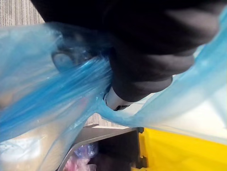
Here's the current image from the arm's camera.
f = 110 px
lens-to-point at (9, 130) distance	15 centimetres
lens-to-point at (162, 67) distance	7 centimetres
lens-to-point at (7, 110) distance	15 centimetres
